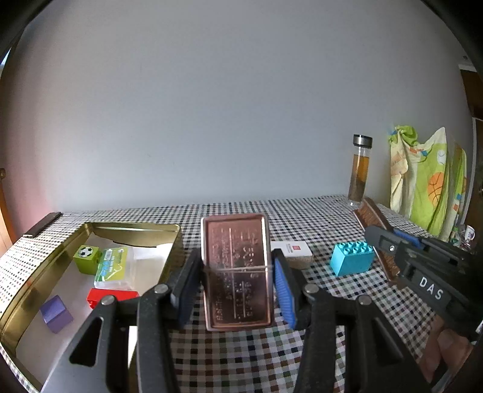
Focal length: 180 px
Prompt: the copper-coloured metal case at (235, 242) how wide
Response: 1.6 inches

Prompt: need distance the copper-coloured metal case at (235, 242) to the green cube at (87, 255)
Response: 9.0 inches

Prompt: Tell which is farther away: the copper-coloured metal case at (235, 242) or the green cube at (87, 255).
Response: the green cube

